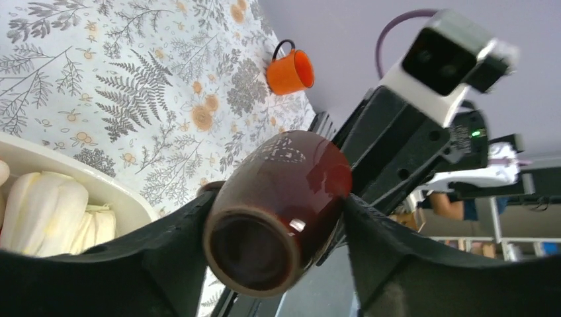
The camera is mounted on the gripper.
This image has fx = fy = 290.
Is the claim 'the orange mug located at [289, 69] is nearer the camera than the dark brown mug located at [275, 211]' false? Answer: yes
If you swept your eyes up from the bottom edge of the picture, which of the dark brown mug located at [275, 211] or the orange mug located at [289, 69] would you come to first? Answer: the dark brown mug
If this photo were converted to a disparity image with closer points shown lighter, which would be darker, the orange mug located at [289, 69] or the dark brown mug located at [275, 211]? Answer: the orange mug
